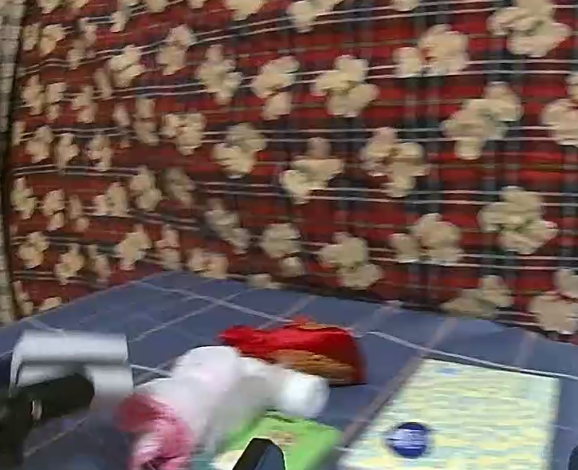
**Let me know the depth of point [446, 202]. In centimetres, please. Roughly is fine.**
50 cm.

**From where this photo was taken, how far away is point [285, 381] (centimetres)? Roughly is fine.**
33 cm.

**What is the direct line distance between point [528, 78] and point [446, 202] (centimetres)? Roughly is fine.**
16 cm.

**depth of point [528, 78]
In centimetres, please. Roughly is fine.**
43 cm.

